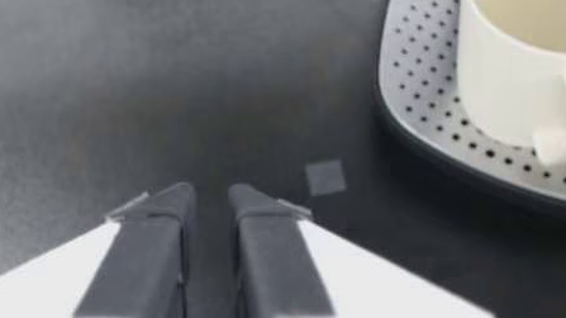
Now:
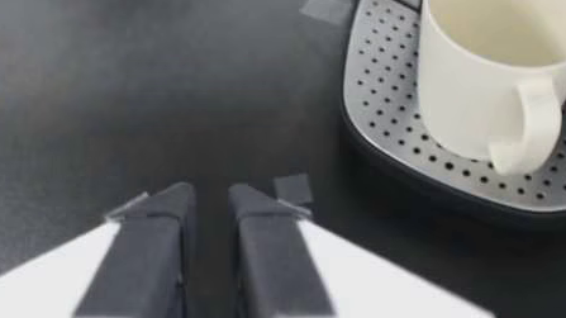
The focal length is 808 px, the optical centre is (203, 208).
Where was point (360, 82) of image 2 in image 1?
[396, 64]
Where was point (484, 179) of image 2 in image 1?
[527, 167]
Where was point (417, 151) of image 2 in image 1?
[456, 138]
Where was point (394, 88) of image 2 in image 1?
[432, 69]
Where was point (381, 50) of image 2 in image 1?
[420, 28]
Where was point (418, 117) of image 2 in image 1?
[458, 100]
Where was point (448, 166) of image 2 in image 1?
[489, 154]
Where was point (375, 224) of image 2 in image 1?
[411, 213]
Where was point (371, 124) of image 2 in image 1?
[408, 109]
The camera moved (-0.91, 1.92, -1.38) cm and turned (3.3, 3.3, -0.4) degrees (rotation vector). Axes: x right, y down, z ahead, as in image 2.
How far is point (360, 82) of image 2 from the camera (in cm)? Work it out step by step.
Match in image 1: (396, 64)
Lens distortion: small
Corrected for the turn = (396, 64) rotated by (-3.3, -3.3, 0.4) degrees = (347, 114)
Shift in y = 114 − 82 = 32 px
Pixels from centre = 114 − 208 = -94 px
Depth = (focal length × move down − pixels from centre × move ahead) / shift = (808 × 1.92 − (-94) × (-1.38)) / 32 = (1551.36 − 129.72) / 32 = 1421.64 / 32 = 44.4 cm
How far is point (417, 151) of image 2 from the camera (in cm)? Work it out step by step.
Match in image 1: (456, 138)
Lens distortion: small
Corrected for the turn = (456, 138) rotated by (-3.3, -3.3, 0.4) degrees = (405, 187)
Shift in y = 187 − 151 = 36 px
Pixels from centre = 187 − 208 = -21 px
Depth = (focal length × move down − pixels from centre × move ahead) / shift = (808 × 1.92 − (-21) × (-1.38)) / 36 = (1551.36 − 28.98) / 36 = 1522.38 / 36 = 42.3 cm
